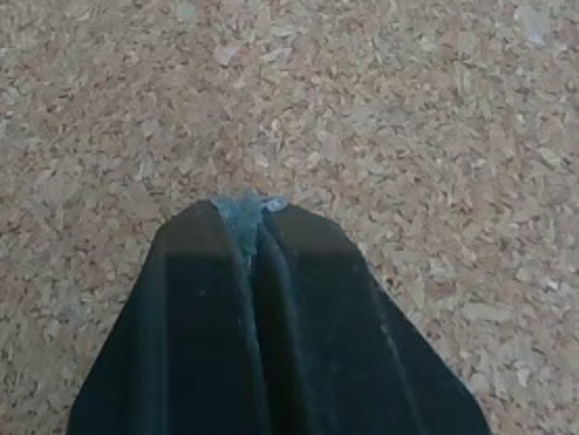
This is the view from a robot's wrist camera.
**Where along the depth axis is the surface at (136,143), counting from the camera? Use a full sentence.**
The depth of the surface at (136,143) is 11.3 cm.

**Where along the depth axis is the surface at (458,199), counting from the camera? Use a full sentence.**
The depth of the surface at (458,199) is 11.4 cm.

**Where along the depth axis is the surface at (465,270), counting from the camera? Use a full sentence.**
The depth of the surface at (465,270) is 11.0 cm.

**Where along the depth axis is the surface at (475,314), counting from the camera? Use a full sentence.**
The depth of the surface at (475,314) is 10.7 cm.

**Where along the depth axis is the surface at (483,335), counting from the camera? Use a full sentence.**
The depth of the surface at (483,335) is 10.6 cm.

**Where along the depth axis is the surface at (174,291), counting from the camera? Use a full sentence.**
The depth of the surface at (174,291) is 7.8 cm.

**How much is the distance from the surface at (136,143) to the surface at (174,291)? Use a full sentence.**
The vector from the surface at (136,143) to the surface at (174,291) has a length of 4.1 cm.

